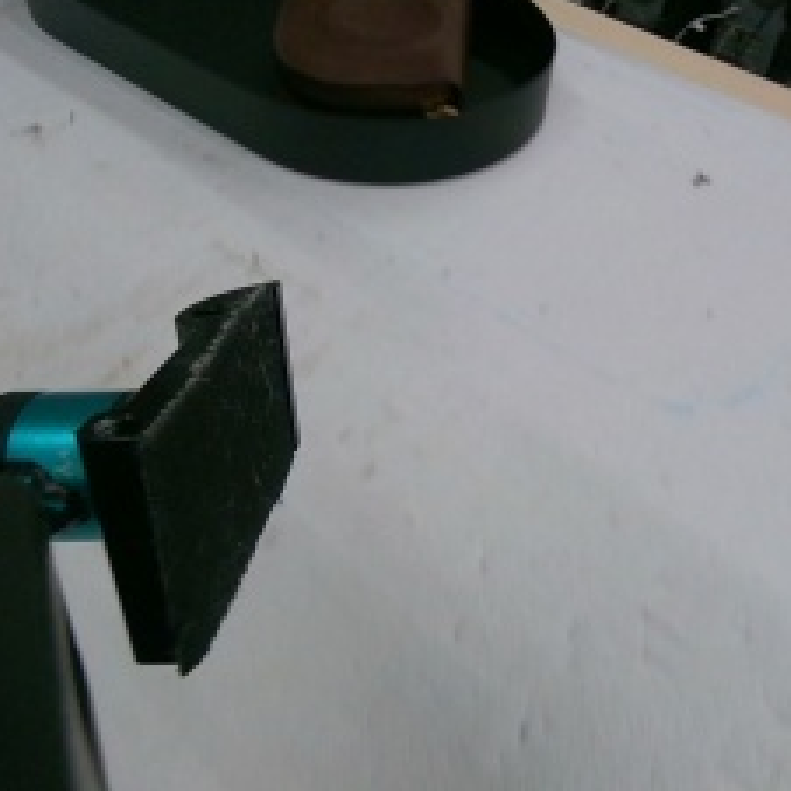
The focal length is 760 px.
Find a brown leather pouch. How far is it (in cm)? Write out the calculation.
Location: (369, 22)
Endpoints: (274, 34), (466, 43)
Size in pixels = √((466 - 274)² + (43 - 34)²) = 192 px
Real size ≈ 8.2 cm
Depth = focal length · real size / size in pixels = 760 · 8.2 / 192 = 32.5 cm
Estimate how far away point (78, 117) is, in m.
0.32
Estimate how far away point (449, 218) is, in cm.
29.6
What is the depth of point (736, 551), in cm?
20.9
